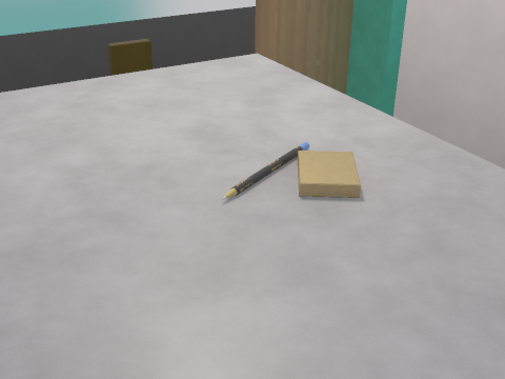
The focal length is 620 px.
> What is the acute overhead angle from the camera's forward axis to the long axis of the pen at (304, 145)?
approximately 35 deg
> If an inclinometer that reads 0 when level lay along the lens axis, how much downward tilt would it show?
approximately 28 deg
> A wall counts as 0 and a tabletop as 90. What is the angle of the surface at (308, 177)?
approximately 90 deg
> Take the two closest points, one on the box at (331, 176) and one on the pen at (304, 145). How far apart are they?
approximately 6 millimetres
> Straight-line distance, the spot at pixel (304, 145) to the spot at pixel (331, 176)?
approximately 83 millimetres
